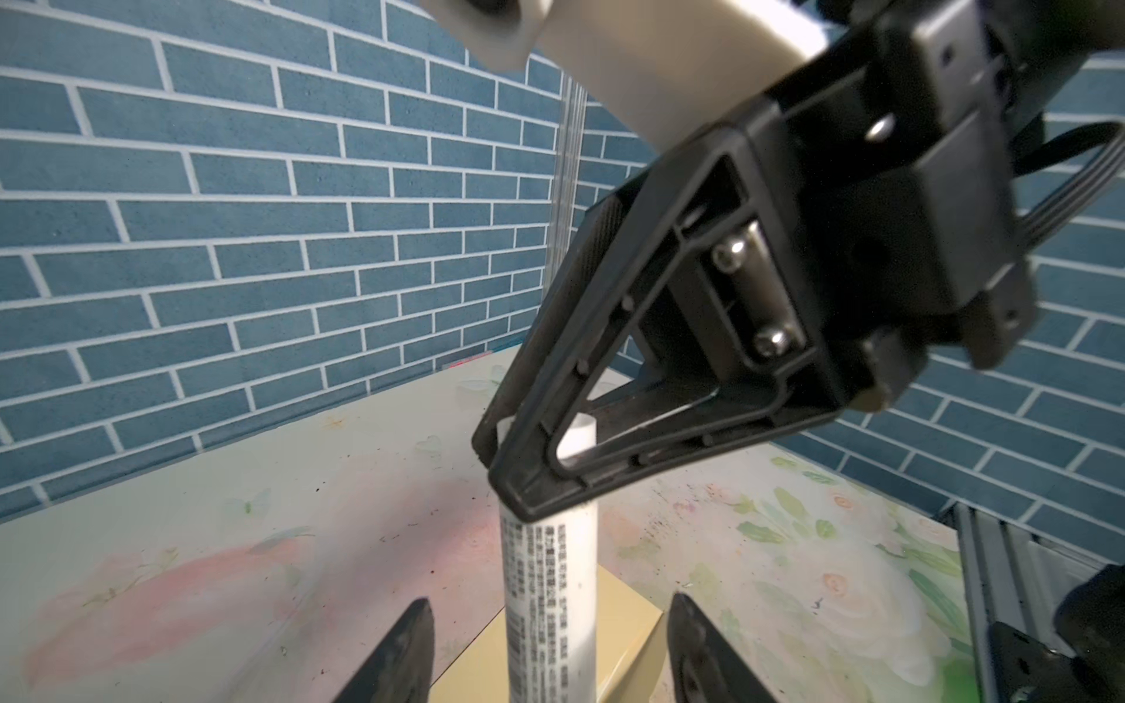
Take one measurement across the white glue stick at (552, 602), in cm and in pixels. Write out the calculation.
Physical span ≈ 2.3 cm
Endpoints: (506, 604), (596, 601)
Span in the image = √((596 - 506)² + (604 - 601)²) = 90 px
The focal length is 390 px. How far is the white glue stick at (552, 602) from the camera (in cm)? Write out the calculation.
Distance = focal length · physical span / span in the image = 390 · 2.3 / 90 = 10.0 cm
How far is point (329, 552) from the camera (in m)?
0.373
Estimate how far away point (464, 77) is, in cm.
56.6
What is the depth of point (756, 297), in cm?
8.6
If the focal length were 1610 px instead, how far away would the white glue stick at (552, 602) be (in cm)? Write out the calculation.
Distance = focal length · physical span / span in the image = 1610 · 2.3 / 90 = 41.1 cm
